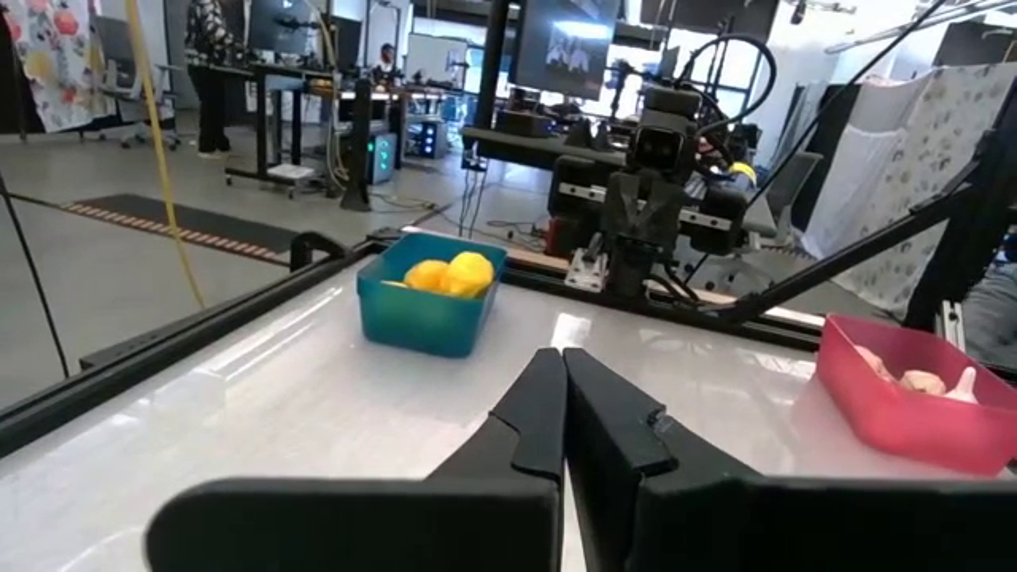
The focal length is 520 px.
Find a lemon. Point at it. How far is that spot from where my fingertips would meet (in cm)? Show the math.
Where the fingertips would meet: pixel (560, 380), depth ≈ 11.0 cm
Lemon: pixel (467, 277), depth ≈ 51.1 cm
Ahead = object depth − fingertip depth = 51.1 − 11.0 = 40.1 cm
Right of the fingertips ≈ -5.4 cm
Down from the fingertips ≈ -3.3 cm
Distance = √(ahead² + right² + down²) = √(40.1² + (-5.4)² + (-3.3)²) = 40.6 cm
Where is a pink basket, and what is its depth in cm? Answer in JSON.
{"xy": [951, 434], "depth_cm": 44.0}
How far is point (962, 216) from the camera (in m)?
0.579
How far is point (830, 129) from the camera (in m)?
4.573
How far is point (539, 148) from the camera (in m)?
1.232
